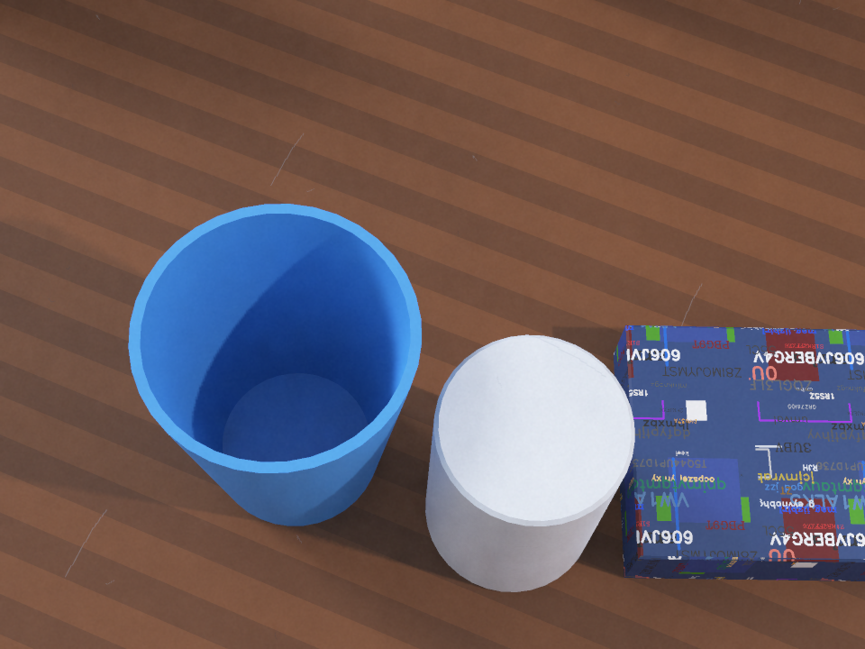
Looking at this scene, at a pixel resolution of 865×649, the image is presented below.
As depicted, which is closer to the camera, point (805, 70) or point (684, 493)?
point (684, 493)

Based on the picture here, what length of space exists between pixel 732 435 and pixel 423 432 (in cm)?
10.0

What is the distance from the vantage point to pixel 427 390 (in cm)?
45.7

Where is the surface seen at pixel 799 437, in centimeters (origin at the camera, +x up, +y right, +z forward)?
(-3.5, 11.5, 42.6)

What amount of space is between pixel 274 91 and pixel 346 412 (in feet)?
0.424

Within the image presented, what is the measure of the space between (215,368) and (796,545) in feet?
0.608

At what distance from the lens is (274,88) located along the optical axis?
50.2cm

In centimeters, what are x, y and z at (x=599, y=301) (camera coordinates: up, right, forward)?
(0.8, 5.8, 47.2)

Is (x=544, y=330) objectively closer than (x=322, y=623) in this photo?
No

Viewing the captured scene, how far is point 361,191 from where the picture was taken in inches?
19.13

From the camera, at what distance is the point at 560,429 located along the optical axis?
0.366 metres

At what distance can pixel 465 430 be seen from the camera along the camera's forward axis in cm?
36.5

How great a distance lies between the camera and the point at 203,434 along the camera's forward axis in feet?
1.365

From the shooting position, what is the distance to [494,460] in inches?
14.24

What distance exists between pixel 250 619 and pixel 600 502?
12.9 cm

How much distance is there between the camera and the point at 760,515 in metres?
0.416

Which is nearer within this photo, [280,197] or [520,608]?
[520,608]
